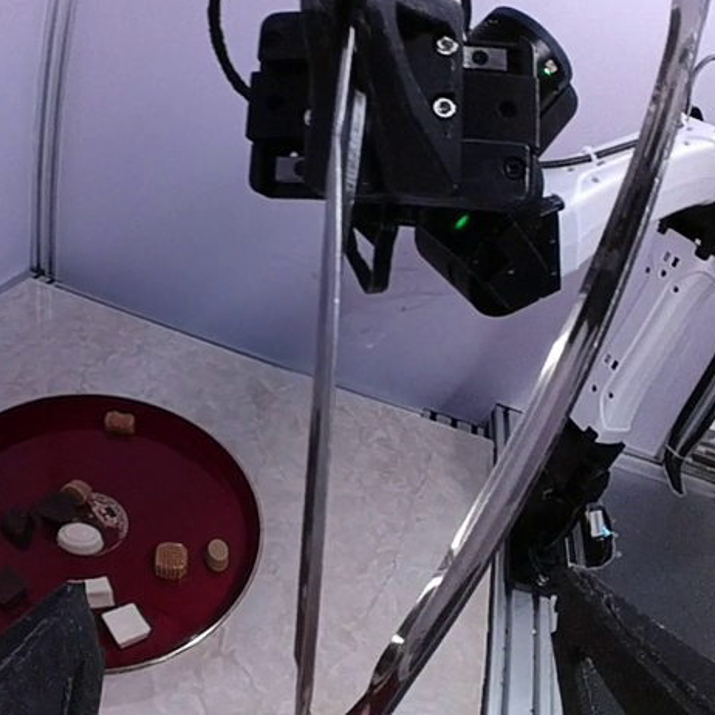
1. Suppose the white cube at <126, 622> was the goal and the gripper had been traveling to the right as the camera sees it. Has it stopped short or overshot?
Overshot
2. After spinning the image a half circle, would the white cube at <126, 622> lie right or left of centre?
Right
3. If the gripper is at the image centre, which way, right or left, must it move in the image to reach the dark red oval plate at <181, 489>?
Left
